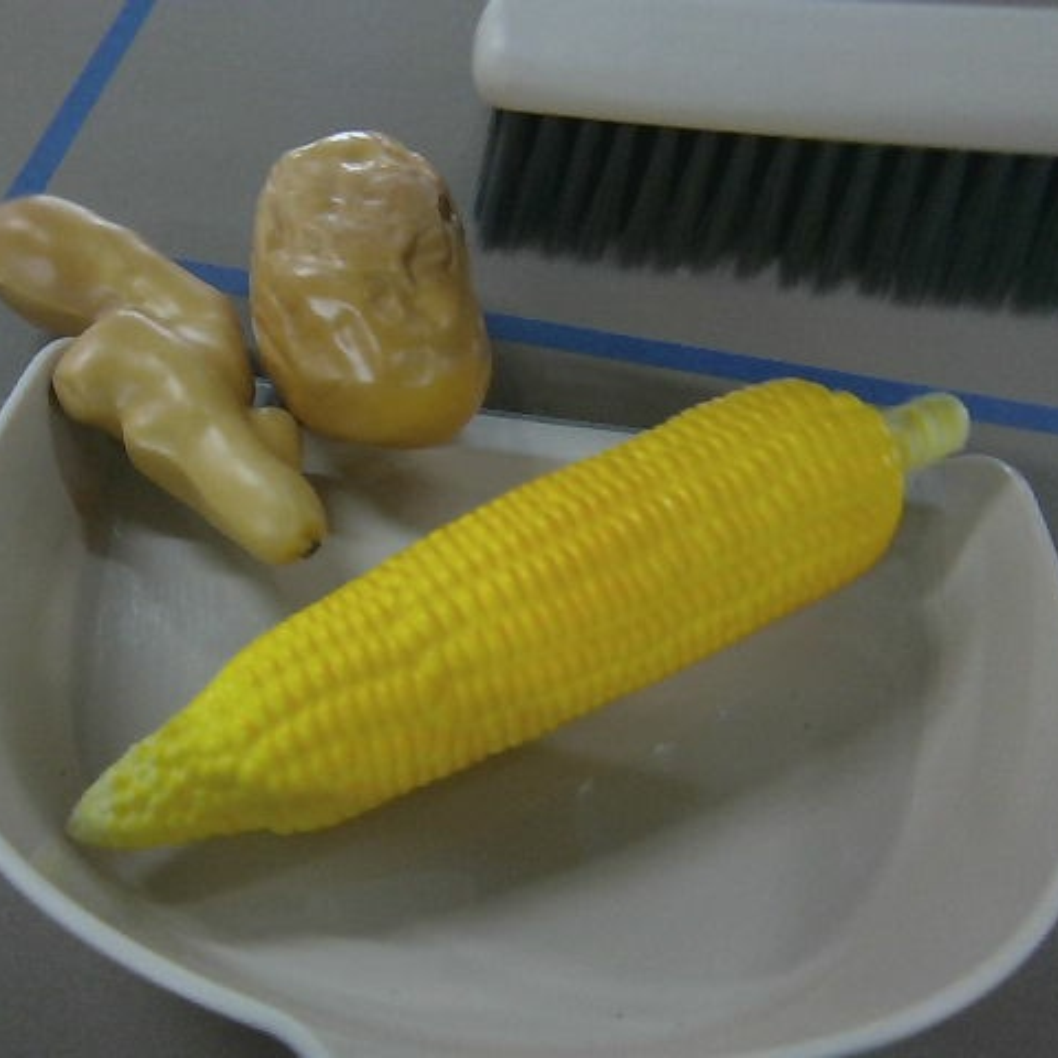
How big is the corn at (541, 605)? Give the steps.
Real size ≈ 21.0 cm
Endpoints: (68, 827), (962, 408)
Size in the image = √((962 - 68)² + (827 - 408)²) = 987 px
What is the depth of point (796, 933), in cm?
20.8
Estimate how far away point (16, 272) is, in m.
0.254
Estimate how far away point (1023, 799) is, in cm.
19.8
